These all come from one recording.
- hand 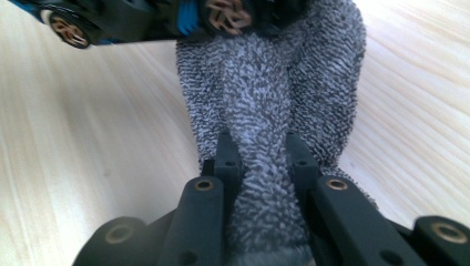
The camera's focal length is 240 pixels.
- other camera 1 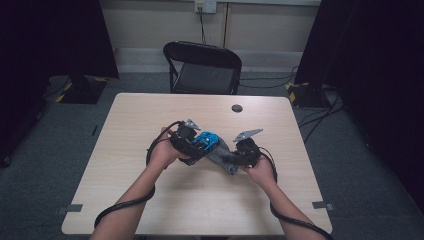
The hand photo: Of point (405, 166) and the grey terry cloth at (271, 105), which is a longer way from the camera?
I think point (405, 166).
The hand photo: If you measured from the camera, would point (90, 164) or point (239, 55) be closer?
Point (239, 55) is nearer.
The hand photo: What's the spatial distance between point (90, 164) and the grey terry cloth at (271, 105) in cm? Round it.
That's roughly 15cm.
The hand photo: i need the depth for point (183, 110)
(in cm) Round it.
The depth is 18cm.
